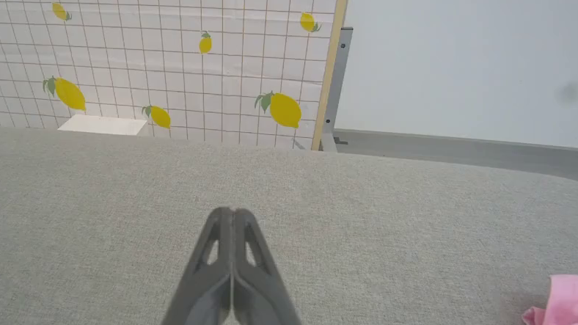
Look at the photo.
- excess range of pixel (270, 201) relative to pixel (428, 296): 6.2 cm
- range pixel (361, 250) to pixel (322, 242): 3.0 cm
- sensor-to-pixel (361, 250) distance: 29.8 cm
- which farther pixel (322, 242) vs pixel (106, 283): pixel (322, 242)
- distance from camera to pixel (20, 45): 78.2 cm
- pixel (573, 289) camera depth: 25.3 cm
